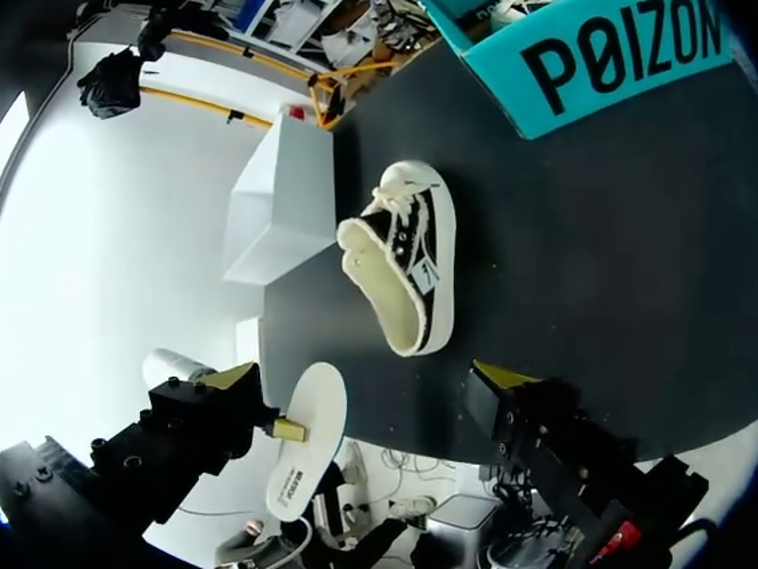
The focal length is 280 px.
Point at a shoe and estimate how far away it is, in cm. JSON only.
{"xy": [405, 266], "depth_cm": 29.5}
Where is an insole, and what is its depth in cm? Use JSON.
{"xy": [304, 453], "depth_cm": 28.9}
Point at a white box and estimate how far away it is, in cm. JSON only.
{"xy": [286, 198], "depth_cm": 49.3}
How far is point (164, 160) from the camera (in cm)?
137.0
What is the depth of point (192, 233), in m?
1.442
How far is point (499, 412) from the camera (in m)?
0.073
